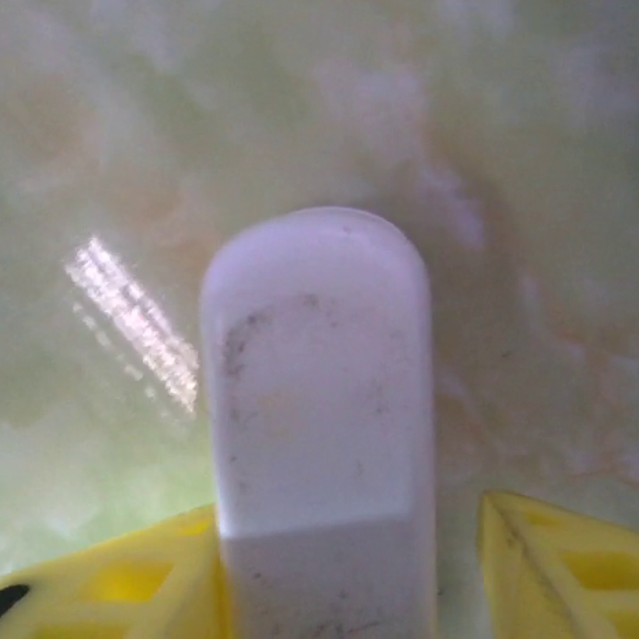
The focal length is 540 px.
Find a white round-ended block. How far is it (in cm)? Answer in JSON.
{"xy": [316, 322], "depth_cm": 7.2}
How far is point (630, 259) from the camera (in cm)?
9.5
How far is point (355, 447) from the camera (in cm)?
7.4
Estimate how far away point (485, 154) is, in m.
0.091
